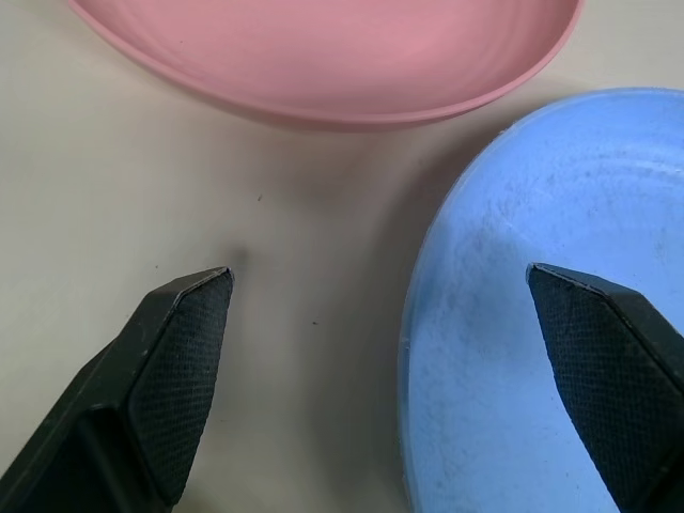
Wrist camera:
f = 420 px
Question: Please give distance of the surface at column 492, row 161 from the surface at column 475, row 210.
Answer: 1.6 cm

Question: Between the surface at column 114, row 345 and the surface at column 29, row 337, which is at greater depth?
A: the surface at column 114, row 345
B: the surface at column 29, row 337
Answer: B: the surface at column 29, row 337

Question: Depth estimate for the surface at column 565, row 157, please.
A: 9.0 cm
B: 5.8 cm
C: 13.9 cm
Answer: C: 13.9 cm

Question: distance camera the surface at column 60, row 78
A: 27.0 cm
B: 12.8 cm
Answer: B: 12.8 cm

